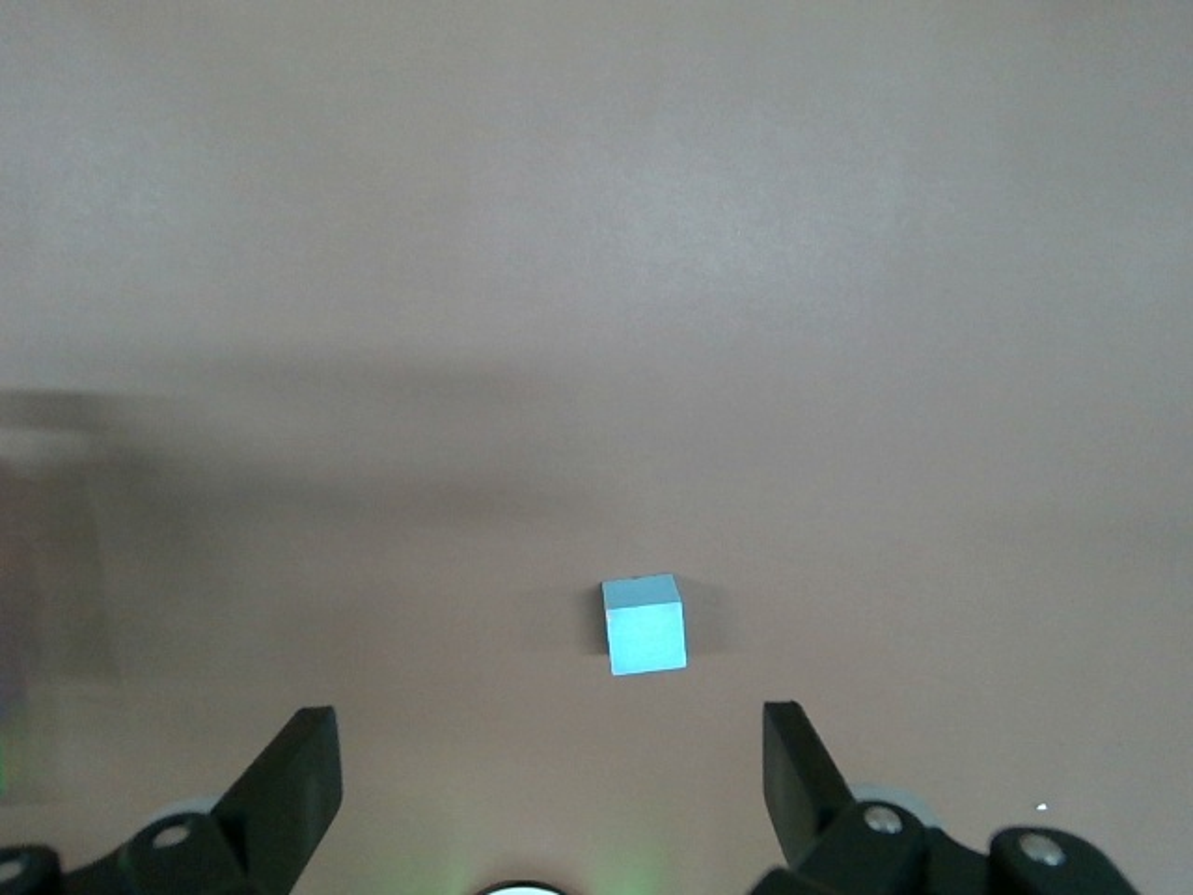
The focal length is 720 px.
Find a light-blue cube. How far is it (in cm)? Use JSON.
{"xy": [644, 625], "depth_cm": 58.5}
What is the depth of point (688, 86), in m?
0.54
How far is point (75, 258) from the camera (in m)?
0.56
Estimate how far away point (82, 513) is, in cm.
60.6
